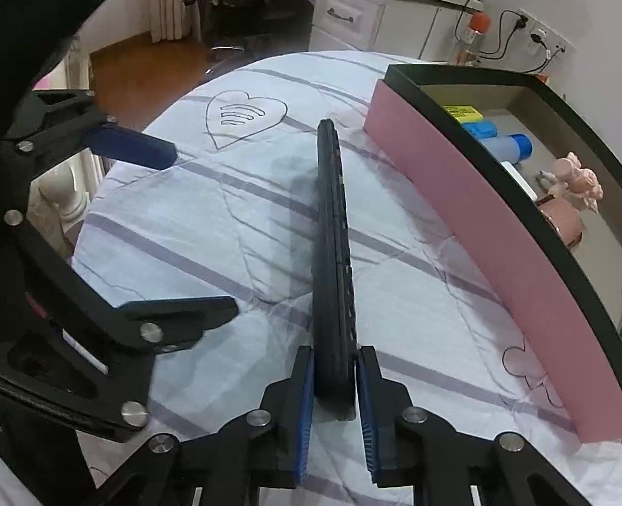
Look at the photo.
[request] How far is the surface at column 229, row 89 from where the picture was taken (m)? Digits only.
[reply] 0.234
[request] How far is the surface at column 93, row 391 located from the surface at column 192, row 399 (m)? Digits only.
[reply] 0.060
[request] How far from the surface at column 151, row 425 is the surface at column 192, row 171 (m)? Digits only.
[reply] 0.144
